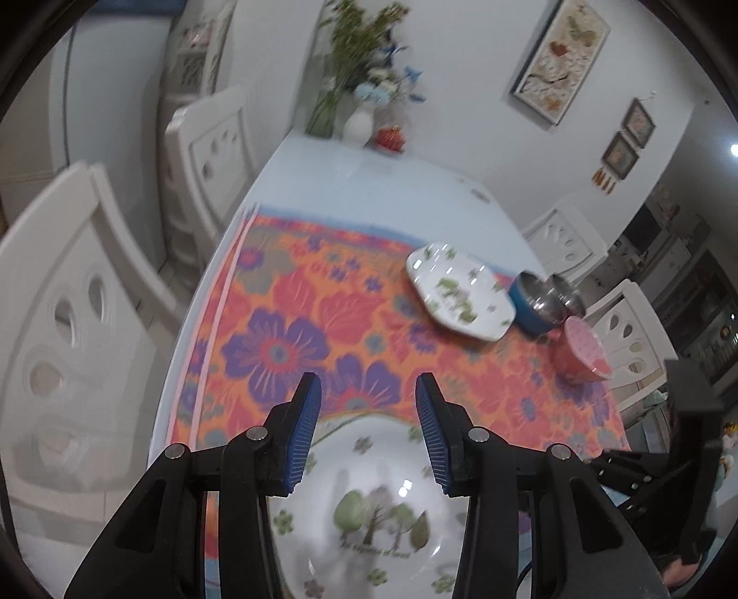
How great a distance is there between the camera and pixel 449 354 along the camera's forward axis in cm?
35.9

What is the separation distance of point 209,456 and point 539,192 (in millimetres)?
1417

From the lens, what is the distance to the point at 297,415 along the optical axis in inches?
3.33

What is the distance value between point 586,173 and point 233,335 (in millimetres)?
1538

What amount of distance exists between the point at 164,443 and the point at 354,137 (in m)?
0.914

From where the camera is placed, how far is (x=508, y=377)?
36.5 cm

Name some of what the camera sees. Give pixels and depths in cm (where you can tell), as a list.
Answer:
- steel bowl [569, 294]: 52.0 cm
- blue steel-lined bowl [534, 304]
- pink bowl [583, 354]

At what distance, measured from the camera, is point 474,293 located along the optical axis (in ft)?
1.503

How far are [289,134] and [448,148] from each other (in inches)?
23.08

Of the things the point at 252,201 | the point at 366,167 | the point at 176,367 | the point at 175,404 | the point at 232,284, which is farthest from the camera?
the point at 366,167

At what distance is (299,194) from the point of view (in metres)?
0.511

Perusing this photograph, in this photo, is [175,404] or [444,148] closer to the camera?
[175,404]

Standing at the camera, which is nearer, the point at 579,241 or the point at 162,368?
the point at 162,368

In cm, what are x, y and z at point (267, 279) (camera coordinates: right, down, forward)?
(-12.3, -3.5, 33.8)

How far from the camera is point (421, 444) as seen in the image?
221 mm

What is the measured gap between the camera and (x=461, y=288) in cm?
45.5

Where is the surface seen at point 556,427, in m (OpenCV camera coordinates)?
(0.290, 0.183, 0.332)

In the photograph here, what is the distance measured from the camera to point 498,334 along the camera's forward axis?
36.9cm
